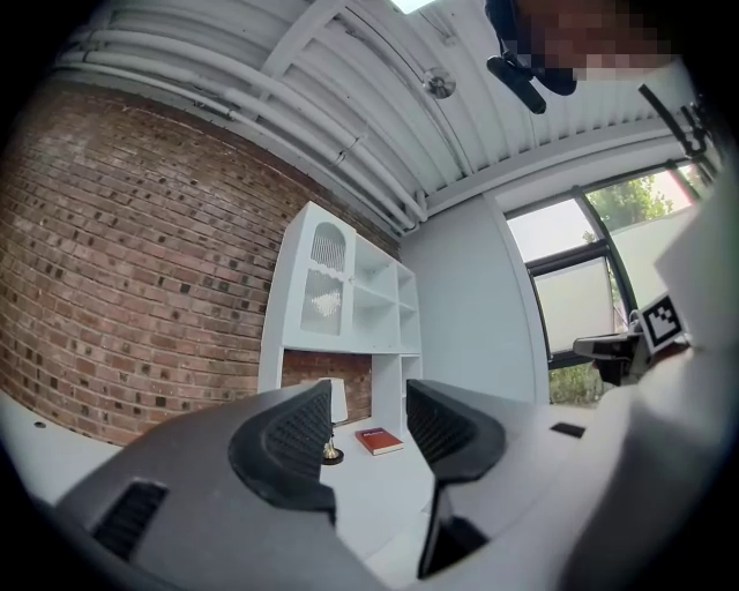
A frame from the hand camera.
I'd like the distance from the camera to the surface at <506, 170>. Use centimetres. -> about 123.3 centimetres
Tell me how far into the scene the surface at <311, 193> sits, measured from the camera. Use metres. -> about 1.214 metres
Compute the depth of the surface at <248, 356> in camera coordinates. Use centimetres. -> about 68.5 centimetres
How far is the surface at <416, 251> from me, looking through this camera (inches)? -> about 76.1 inches
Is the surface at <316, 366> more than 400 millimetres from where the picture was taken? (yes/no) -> yes
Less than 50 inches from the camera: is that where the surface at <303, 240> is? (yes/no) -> yes
